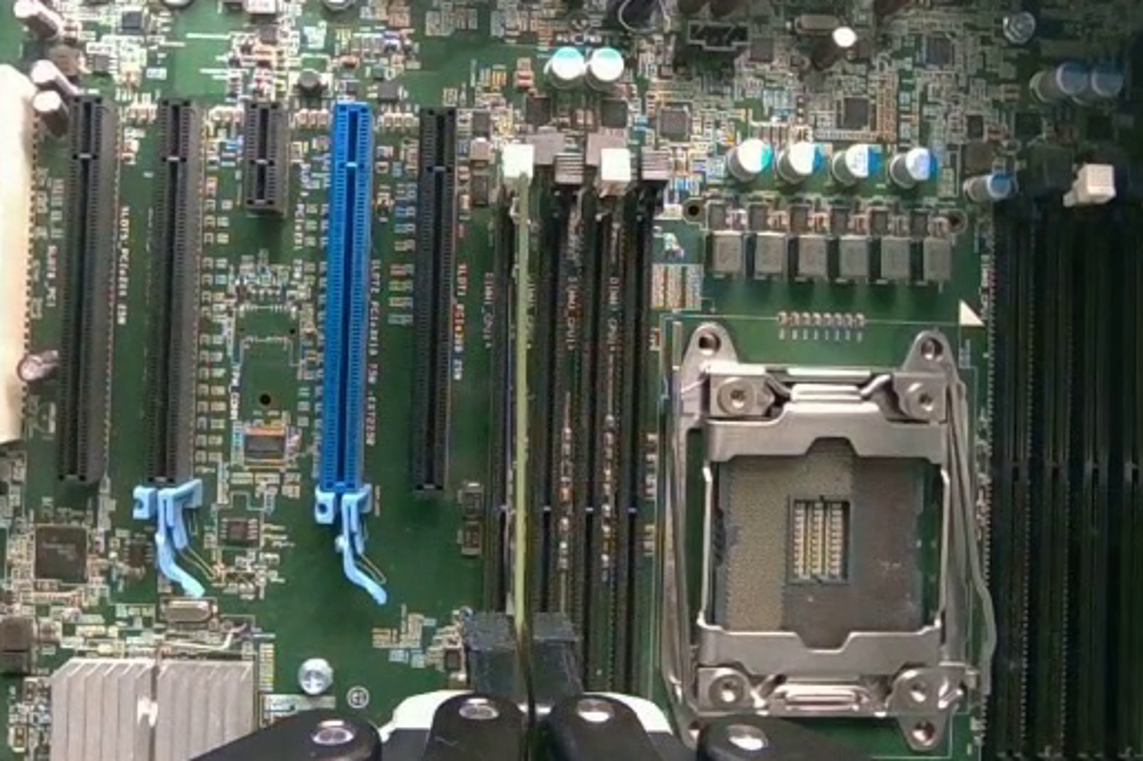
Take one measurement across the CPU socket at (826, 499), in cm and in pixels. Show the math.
Actual size: about 8.4 cm
Edges: (820, 716), (831, 368)
Size in pixels = sqrt((831 - 820)^2 + (716 - 368)^2) = 348 px
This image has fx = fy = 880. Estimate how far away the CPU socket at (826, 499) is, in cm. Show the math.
Depth = focal length * actual size / size in pixels = 880 * 8.4 / 348 = 21.2 cm
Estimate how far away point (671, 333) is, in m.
0.215
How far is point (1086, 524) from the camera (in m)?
0.215
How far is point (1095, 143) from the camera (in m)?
0.221
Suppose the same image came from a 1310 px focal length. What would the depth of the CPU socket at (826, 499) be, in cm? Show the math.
Depth = focal length * actual size / size in pixels = 1310 * 8.4 / 348 = 31.6 cm
